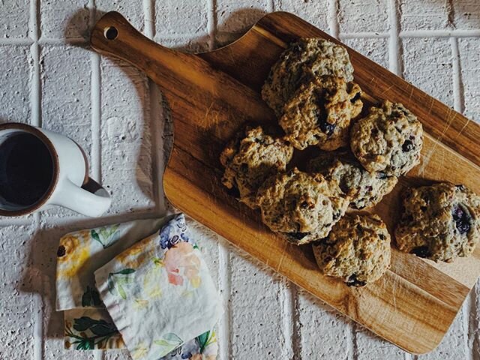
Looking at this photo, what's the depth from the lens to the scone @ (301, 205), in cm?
62.6 cm.
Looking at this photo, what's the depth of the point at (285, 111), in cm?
64.1 cm.
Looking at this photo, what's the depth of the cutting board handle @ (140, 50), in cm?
68.1 cm.
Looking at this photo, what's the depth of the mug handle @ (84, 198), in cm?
61.9 cm.
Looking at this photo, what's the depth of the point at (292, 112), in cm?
63.7 cm.
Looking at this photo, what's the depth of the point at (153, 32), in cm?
69.8 cm.
